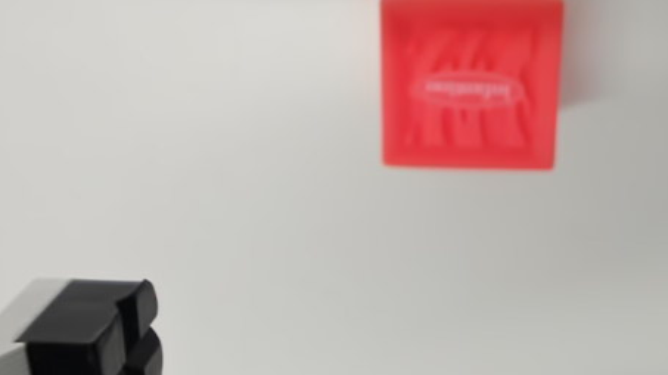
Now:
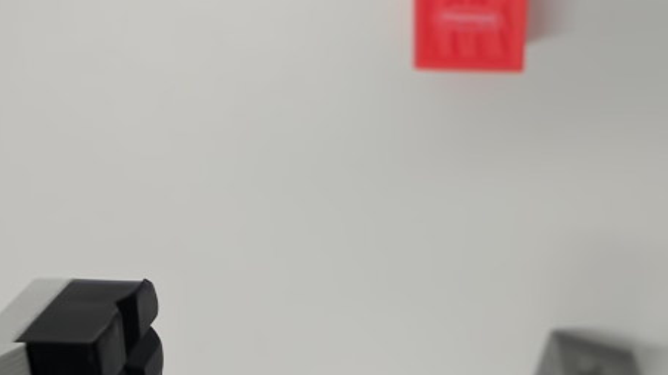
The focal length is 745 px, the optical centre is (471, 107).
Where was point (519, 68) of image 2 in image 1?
[549, 165]
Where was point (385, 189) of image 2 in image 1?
[351, 315]
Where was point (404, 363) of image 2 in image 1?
out of view
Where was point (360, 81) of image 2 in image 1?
[312, 167]
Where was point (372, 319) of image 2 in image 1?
out of view
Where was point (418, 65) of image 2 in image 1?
[390, 162]
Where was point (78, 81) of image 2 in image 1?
out of view
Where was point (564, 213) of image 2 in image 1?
[605, 348]
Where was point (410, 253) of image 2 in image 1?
out of view
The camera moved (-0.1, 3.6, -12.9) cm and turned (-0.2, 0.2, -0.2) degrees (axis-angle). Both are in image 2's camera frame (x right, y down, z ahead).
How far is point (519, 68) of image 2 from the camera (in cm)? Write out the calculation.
Match in image 1: (549, 165)
Lens distortion: small
Without the rotation = (549, 165) rotated by (0.2, -0.2, 0.2) degrees = (546, 163)
Disparity in y = 163 - 68 = 95 px
Pixels from centre = 163 - 107 = 56 px
Depth = (focal length * move down - pixels from centre * move ahead) / disparity = (745 * 3.6 - 56 * (-12.9)) / 95 = (2682 - (-722.4)) / 95 = 3404.4 / 95 = 35.8 cm
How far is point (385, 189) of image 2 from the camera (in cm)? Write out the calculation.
Match in image 1: (351, 315)
Lens distortion: small
Without the rotation = (351, 315) rotated by (0.2, -0.2, 0.2) degrees = (348, 312)
Disparity in y = 312 - 189 = 123 px
Pixels from centre = 312 - 107 = 205 px
Depth = (focal length * move down - pixels from centre * move ahead) / disparity = (745 * 3.6 - 205 * (-12.9)) / 123 = (2682 - (-2644.5)) / 123 = 5326.5 / 123 = 43.3 cm
